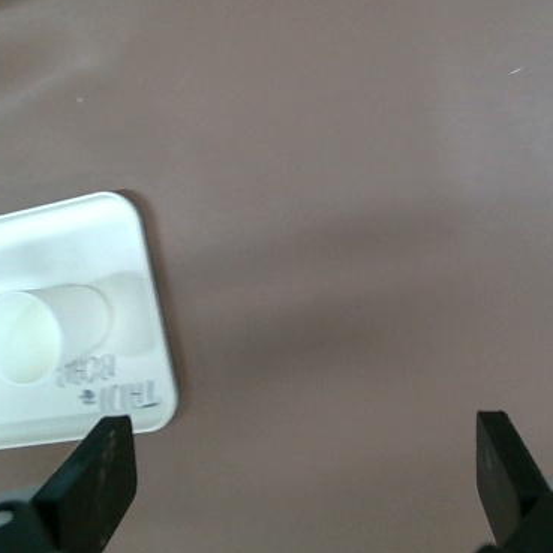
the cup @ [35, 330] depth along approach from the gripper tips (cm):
34.2
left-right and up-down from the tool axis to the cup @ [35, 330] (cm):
26.0 to the left, then 8.5 down
